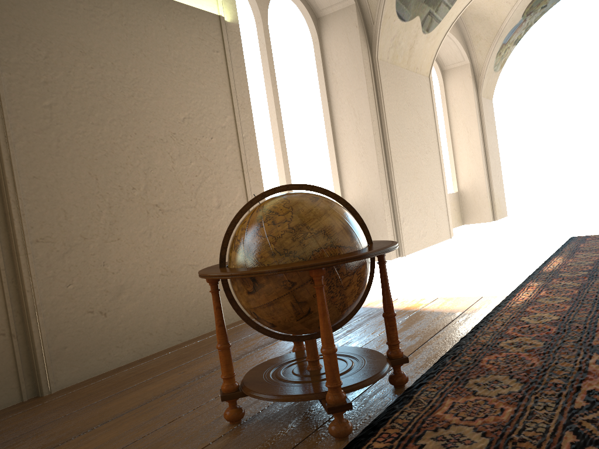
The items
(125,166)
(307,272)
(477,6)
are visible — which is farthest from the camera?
(477,6)

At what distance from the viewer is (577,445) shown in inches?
92.7

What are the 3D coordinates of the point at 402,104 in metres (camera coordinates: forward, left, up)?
(11.67, -2.31, 2.92)

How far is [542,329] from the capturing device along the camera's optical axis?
13.7 ft

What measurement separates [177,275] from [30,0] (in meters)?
3.03

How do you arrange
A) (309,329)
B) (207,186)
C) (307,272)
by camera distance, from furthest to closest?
(207,186), (309,329), (307,272)

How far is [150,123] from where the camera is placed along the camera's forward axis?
18.9 feet

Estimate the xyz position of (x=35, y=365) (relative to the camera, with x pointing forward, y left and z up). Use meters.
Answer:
(4.50, 2.29, -1.14)

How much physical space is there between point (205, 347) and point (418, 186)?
25.9 feet

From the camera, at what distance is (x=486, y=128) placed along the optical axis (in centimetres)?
1743

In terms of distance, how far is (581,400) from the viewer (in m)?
2.81

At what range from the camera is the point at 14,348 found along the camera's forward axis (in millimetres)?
4410

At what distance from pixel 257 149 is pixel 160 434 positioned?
15.8 feet

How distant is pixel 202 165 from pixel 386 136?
554 centimetres

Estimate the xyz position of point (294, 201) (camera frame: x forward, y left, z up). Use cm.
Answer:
(310, 3, 20)

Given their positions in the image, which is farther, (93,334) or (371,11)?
(371,11)

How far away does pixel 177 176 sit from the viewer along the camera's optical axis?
6.00m

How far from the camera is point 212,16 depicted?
22.2 feet

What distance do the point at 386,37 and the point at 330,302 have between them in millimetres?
9284

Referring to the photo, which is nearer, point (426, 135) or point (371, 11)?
point (371, 11)

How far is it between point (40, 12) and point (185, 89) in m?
1.78

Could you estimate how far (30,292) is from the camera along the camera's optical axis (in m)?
4.49

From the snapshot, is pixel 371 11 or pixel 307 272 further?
pixel 371 11
